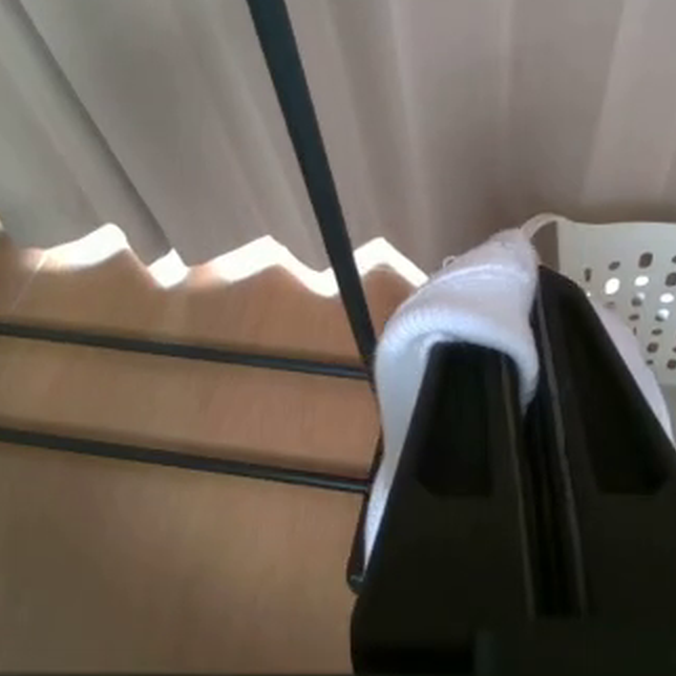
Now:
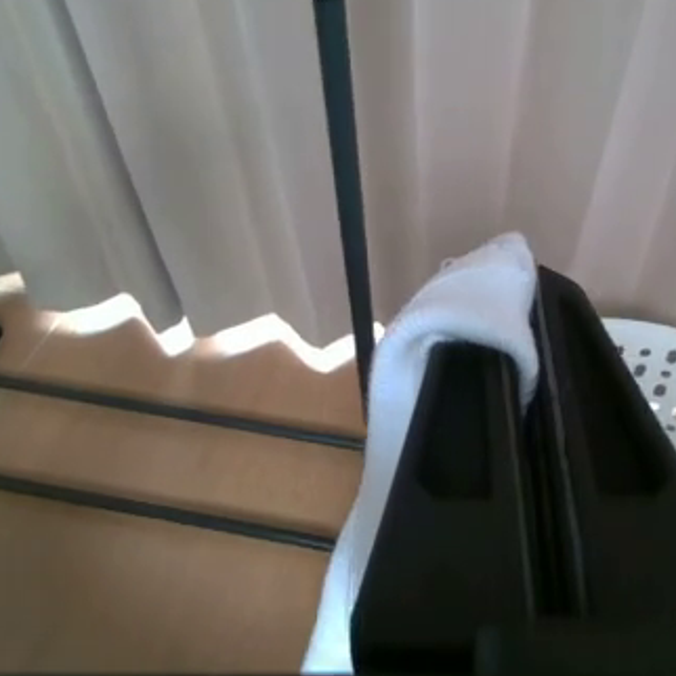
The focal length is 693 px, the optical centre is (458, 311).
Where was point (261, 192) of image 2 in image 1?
[230, 100]
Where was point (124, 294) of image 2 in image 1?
[110, 225]
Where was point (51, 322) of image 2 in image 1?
[37, 259]
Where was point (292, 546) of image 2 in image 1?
[307, 487]
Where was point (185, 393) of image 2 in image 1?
[181, 328]
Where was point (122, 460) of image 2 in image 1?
[121, 404]
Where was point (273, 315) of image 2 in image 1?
[269, 238]
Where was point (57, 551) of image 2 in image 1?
[61, 502]
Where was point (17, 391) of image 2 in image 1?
[9, 337]
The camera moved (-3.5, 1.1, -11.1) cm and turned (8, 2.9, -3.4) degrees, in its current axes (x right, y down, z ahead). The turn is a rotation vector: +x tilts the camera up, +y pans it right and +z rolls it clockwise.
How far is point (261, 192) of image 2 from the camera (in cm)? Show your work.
Match in image 1: (230, 100)
Lens distortion: small
With the camera's turn undone = (230, 100) rotated by (-8, -2.9, 3.4) degrees = (209, 186)
Shift in x = 209 - 261 = -52 px
Pixels from centre = 209 - 458 = -249 px
Depth = (focal length * move right - pixels from centre * move ahead) / shift = (693 * (-3.5) - (-249) * (-11.1)) / (-52) = (-2425.5 - 2763.9) / (-52) = -5189.4 / (-52) = 99.8 cm
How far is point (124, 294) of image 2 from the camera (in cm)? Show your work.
Match in image 1: (110, 225)
Lens distortion: small
With the camera's turn undone = (110, 225) rotated by (-8, -2.9, 3.4) degrees = (72, 299)
Shift in x = 72 - 124 = -52 px
Pixels from centre = 72 - 458 = -386 px
Depth = (focal length * move right - pixels from centre * move ahead) / shift = (693 * (-3.5) - (-386) * (-11.1)) / (-52) = (-2425.5 - 4284.6) / (-52) = -6710.1 / (-52) = 129.0 cm
